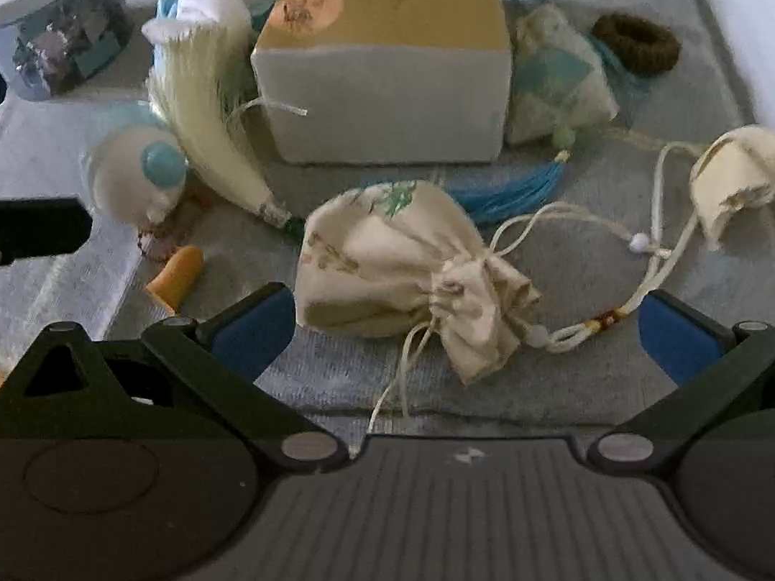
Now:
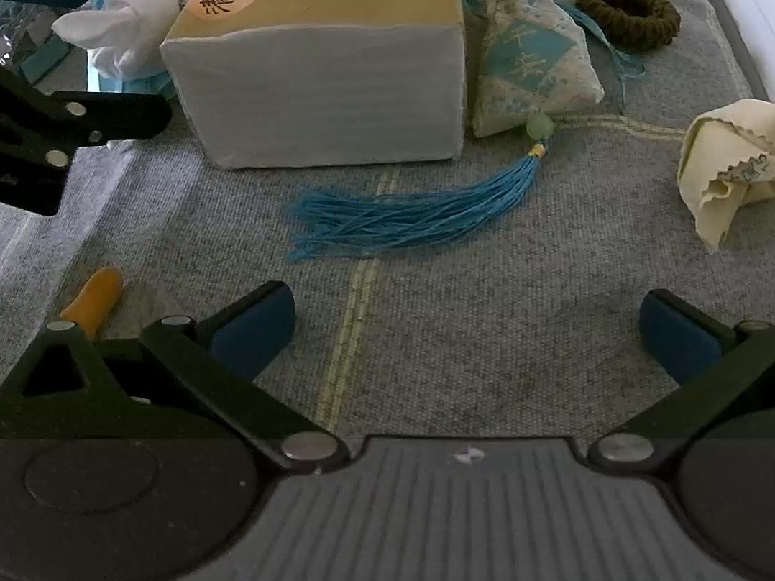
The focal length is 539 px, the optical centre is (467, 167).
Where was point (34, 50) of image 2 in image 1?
[88, 47]
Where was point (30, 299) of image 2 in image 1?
[105, 275]
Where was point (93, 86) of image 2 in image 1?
[159, 85]
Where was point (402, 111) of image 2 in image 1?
[454, 121]
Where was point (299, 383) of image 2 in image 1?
[369, 343]
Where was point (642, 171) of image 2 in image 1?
[646, 176]
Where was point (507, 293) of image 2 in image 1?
[539, 271]
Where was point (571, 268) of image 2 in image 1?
[590, 253]
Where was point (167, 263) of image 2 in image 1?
[242, 244]
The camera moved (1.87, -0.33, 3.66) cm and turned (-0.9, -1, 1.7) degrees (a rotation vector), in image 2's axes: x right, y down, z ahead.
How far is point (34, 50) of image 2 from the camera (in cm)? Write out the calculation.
Same point in image 1: (88, 47)
Lens distortion: too large to triangulate
Depth by eye: about 22.3 cm
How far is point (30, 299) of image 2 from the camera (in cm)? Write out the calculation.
Same point in image 1: (105, 275)
Lens distortion: too large to triangulate
Depth by eye: about 14.6 cm
